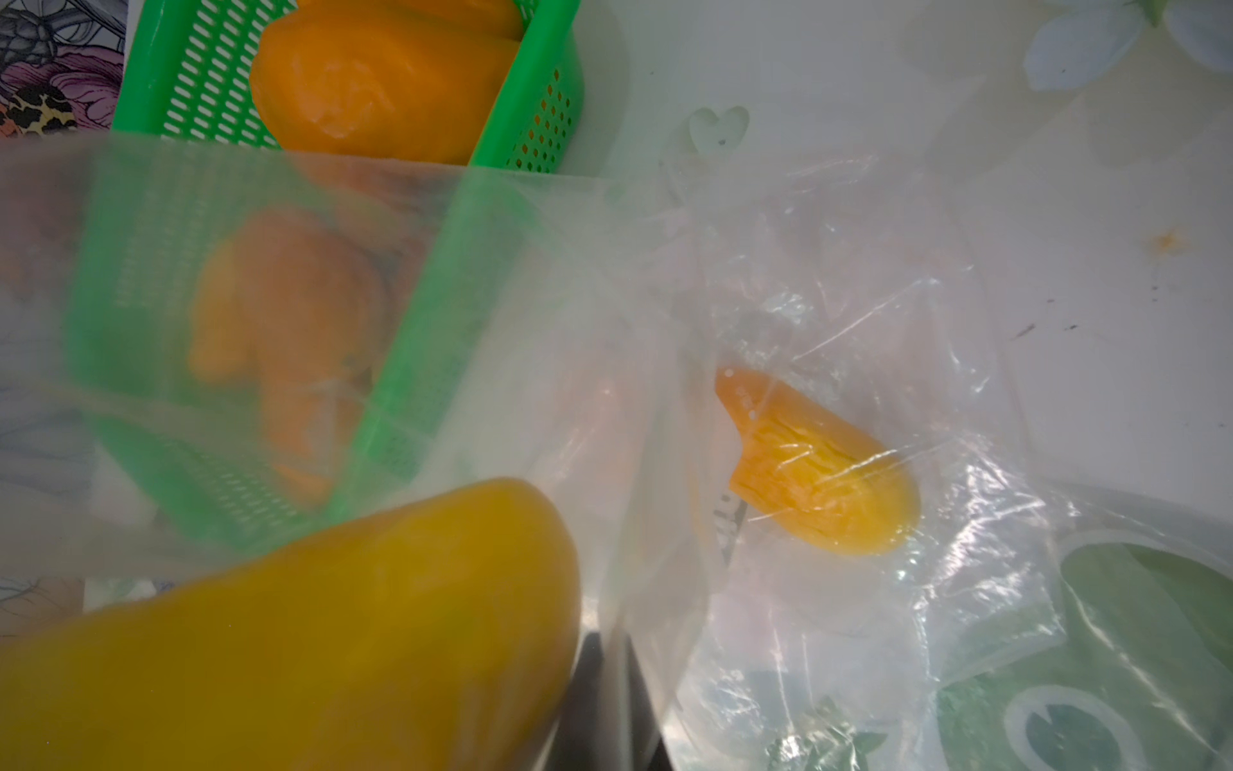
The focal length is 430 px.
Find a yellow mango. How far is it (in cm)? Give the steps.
Location: (819, 475)
Edge pixels: (773, 519), (837, 415)
Apparent span = sqrt((837 - 773)**2 + (519 - 415)**2) = 122 px
Real span ~ 5.9 cm
Distance from the camera = focal length * real span / apparent span = 430 * 5.9 / 122 = 20.8 cm
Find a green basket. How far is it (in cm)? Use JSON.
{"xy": [186, 97], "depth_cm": 27.8}
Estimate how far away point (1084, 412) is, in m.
0.20
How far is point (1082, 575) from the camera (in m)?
0.20
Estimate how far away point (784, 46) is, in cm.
23.8
